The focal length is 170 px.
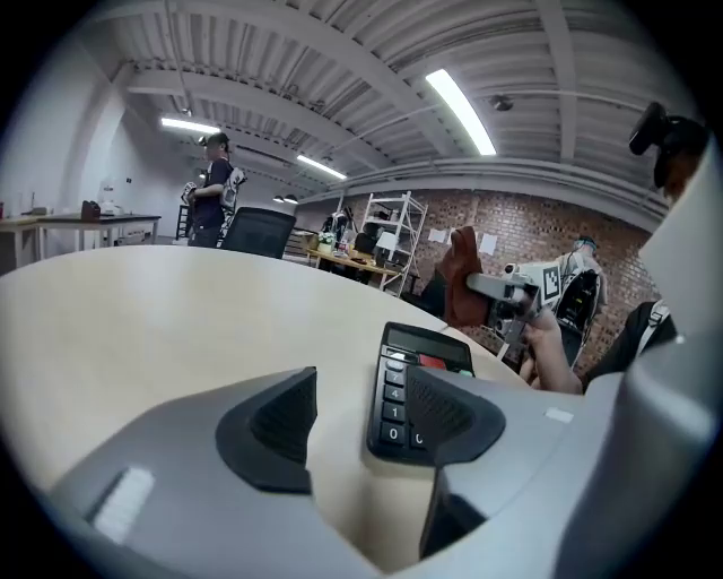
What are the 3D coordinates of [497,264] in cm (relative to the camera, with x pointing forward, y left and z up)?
(200.0, -194.0, 30.0)

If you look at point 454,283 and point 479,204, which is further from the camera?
point 479,204

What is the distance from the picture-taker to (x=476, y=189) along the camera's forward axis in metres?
2.257

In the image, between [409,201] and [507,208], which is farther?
[409,201]

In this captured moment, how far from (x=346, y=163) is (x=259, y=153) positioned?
8.394 ft

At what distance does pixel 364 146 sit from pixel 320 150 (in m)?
1.391

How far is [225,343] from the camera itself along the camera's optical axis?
0.162 meters

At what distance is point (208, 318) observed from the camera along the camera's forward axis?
0.617 feet

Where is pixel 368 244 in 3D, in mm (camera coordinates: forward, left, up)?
(2253, -121, 548)

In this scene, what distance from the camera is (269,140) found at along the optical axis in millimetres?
3172

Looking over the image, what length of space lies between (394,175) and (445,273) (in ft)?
12.758

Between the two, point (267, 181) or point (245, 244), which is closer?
point (245, 244)

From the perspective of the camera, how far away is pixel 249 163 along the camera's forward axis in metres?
4.061

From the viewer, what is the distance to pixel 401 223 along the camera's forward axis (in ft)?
8.705

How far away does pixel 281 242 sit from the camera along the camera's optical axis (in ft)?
3.489

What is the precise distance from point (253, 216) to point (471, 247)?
130.3 centimetres

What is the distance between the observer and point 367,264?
1.450 m
